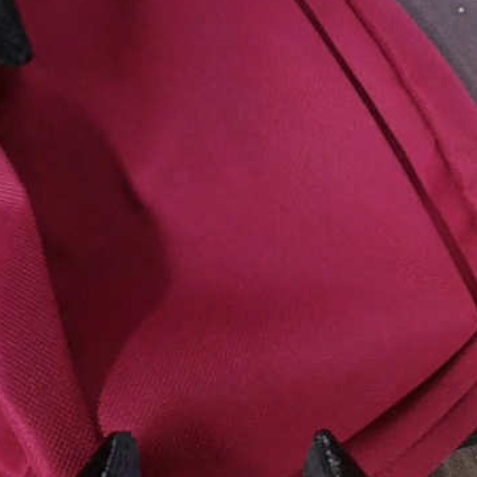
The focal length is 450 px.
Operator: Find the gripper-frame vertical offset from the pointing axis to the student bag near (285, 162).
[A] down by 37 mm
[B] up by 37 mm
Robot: B
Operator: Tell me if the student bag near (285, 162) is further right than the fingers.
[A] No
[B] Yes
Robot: B
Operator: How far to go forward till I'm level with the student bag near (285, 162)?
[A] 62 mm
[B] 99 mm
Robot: B
